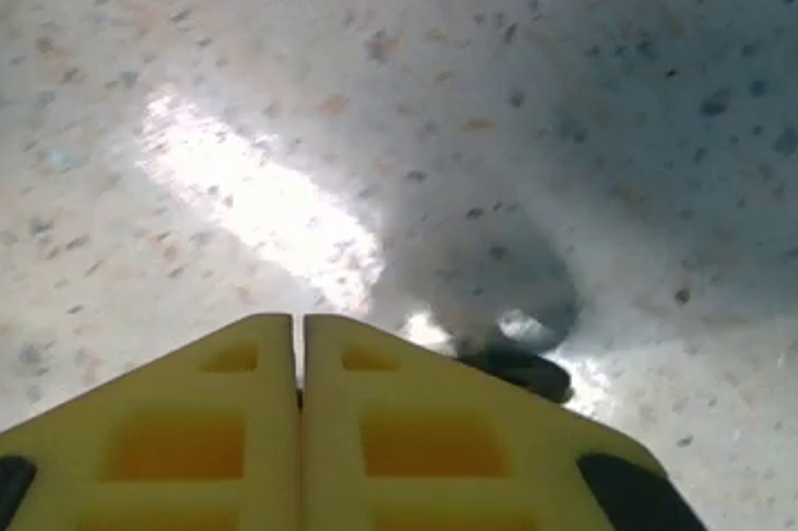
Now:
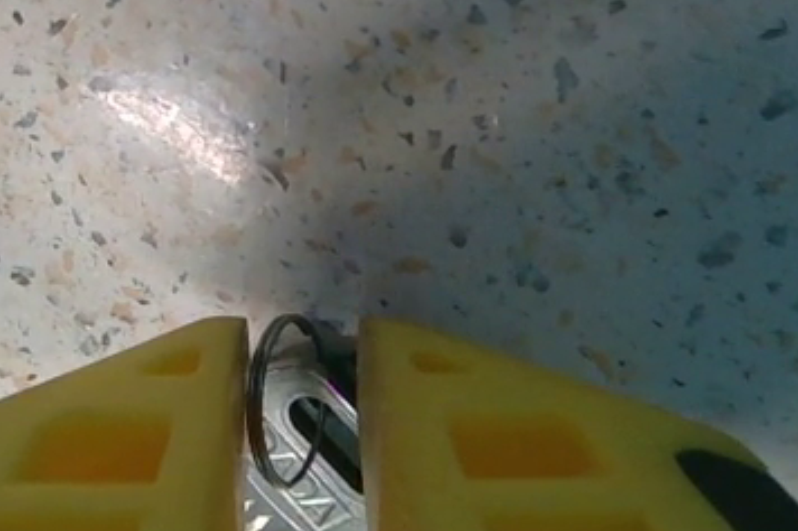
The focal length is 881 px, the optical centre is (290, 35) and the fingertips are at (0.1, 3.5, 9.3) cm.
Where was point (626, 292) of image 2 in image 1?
[646, 139]
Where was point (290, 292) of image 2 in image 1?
[383, 150]
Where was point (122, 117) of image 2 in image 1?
[258, 10]
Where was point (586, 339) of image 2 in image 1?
[615, 180]
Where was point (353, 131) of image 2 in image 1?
[436, 15]
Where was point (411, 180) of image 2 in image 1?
[480, 53]
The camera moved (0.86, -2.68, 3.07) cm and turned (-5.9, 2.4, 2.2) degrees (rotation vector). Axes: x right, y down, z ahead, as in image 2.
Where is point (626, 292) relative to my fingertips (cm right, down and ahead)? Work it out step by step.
Match in image 1: (646, 139)
Lens distortion: small
Corrected for the turn = (646, 139) rotated by (5.9, -2.4, -2.2) degrees = (604, 34)
Parallax in y = 34 − 292 = -258 px
Pixels from centre = 34 − 35 = -1 px
Depth = (focal length × move down − pixels from centre × move ahead) ÷ parallax = (881 × (-2.68) − (-1) × 3.07) ÷ (-258) = (-2361.08 − (-3.07)) ÷ (-258) = -2358.01 ÷ (-258) = 9.1 cm
Right of the camera = (x − centre x) × depth ÷ focal length = (626 − 290) × 9.1 ÷ 881 = 3.5 cm
Down from the camera = (y − centre y) × depth ÷ focal length = (292 − 35) × 9.1 ÷ 881 = 2.7 cm
From the fingertips = (right, down, depth) − fingertips = (3.5, 2.7, 9.1) − (0.1, 3.5, 9.3) = (3.4, -0.8, -0.2) cm
Between the fingers? maybe
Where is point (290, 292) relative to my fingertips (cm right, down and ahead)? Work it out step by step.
Match in image 1: (383, 150)
Lens distortion: small
Corrected for the turn = (383, 150) rotated by (5.9, -2.4, -2.2) degrees = (348, 56)
Parallax in y = 56 − 292 = -236 px
Pixels from centre = 56 − 35 = 21 px
Depth = (focal length × move down − pixels from centre × move ahead) ÷ parallax = (881 × (-2.68) − 21 × 3.07) ÷ (-236) = (-2361.08 − 64.47) ÷ (-236) = -2425.55 ÷ (-236) = 10.3 cm
Right of the camera = (x − centre x) × depth ÷ focal length = (290 − 290) × 10.3 ÷ 881 = 0.0 cm
Down from the camera = (y − centre y) × depth ÷ focal length = (292 − 35) × 10.3 ÷ 881 = 3.0 cm
From the fingertips = (right, down, depth) − fingertips = (0.0, 3.0, 10.3) − (0.1, 3.5, 9.3) = (-0.1, -0.5, 1.0) cm
Between the fingers? maybe
